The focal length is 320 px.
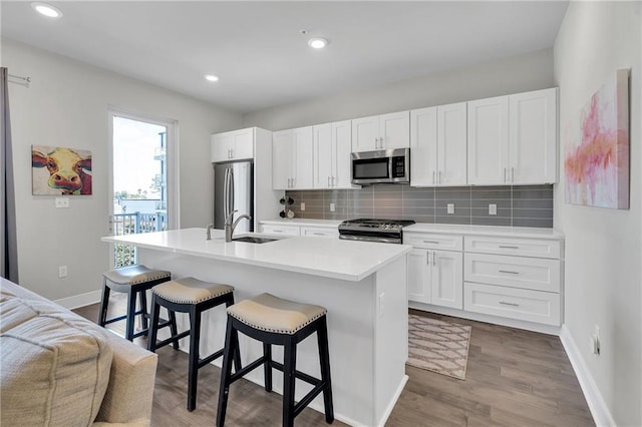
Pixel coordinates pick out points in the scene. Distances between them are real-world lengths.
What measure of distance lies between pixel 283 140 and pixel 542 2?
322 cm

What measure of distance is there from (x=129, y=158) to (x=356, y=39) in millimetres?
3167

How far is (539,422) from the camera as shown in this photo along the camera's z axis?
1718mm

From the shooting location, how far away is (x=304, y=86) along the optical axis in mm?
4266

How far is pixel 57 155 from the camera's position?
3.34 metres

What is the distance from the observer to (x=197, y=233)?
113 inches

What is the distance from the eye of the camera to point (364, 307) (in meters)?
1.66

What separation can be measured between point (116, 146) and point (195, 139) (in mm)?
1083

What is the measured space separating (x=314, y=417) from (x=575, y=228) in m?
2.23

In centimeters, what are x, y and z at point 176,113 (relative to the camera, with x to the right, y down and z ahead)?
(-204, -141, 447)

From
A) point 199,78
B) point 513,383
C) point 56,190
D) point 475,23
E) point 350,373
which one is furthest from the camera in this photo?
point 199,78

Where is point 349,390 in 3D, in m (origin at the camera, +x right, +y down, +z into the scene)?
(0.15, 0.96, 1.72)

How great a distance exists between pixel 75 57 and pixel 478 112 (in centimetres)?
430

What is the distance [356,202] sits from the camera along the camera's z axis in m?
4.41

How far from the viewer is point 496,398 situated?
1925mm

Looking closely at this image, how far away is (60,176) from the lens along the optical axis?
337 centimetres

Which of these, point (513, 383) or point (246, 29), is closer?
point (513, 383)

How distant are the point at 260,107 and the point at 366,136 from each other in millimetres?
2179

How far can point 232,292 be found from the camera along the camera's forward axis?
2064 millimetres

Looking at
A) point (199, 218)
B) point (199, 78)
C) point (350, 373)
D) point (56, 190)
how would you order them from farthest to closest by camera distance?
point (199, 218), point (199, 78), point (56, 190), point (350, 373)

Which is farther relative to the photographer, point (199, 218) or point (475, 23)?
point (199, 218)

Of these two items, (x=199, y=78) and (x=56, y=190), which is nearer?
(x=56, y=190)

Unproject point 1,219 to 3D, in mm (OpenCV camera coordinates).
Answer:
(-2876, 50, 2855)
